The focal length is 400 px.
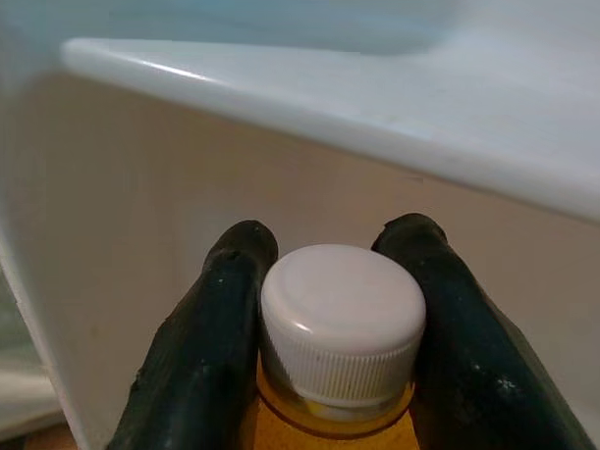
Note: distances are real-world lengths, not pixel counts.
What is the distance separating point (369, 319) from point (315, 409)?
0.02 m

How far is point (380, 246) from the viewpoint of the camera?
91 mm

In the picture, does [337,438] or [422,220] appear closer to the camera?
[337,438]

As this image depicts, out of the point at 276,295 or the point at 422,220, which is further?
the point at 422,220

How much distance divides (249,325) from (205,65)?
0.149ft

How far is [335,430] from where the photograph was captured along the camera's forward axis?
64 mm

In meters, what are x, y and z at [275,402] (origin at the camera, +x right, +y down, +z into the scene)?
(-0.004, 0.030, 0.066)

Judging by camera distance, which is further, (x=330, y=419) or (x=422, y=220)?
(x=422, y=220)

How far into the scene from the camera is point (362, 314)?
0.202ft

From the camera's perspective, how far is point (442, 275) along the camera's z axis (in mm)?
69

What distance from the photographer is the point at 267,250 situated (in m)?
0.08

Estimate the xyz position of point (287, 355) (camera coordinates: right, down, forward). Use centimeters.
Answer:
(-0.2, 2.0, 6.1)

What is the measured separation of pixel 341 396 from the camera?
60 mm

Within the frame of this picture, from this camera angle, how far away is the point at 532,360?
58 mm

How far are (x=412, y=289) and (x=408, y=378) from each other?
0.58 inches

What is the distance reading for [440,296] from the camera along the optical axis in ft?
0.21

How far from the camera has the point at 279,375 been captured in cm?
6.4

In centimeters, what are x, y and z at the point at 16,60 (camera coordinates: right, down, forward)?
(-5.8, -3.4, 7.9)
